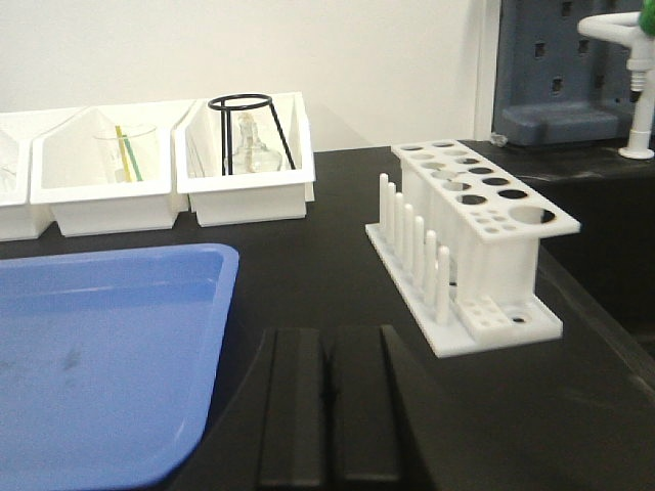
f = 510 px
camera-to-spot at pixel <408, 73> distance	32.2 inches
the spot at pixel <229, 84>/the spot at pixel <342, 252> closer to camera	The spot at pixel <342, 252>
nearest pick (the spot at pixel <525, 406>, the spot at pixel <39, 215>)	The spot at pixel <525, 406>
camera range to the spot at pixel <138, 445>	12.5 inches
